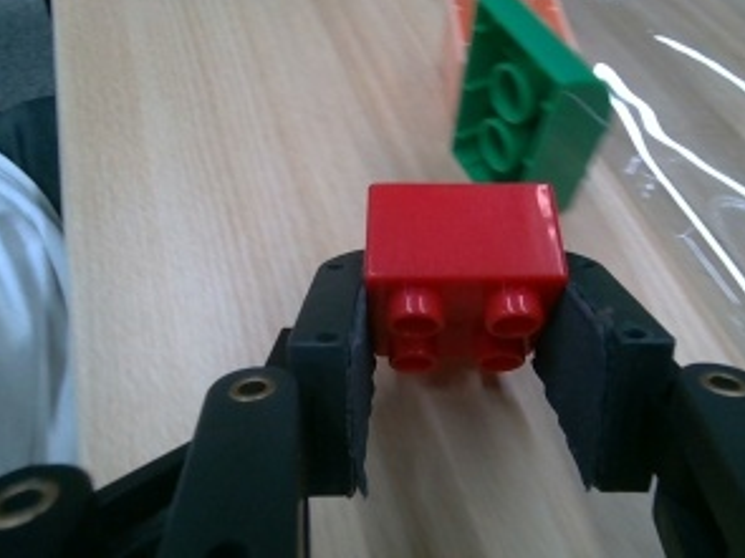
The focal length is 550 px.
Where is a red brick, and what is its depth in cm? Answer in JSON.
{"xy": [463, 268], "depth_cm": 7.9}
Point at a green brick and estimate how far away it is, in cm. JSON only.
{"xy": [524, 94], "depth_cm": 11.3}
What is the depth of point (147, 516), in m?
0.061
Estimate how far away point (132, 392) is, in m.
0.115
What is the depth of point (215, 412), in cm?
6.2
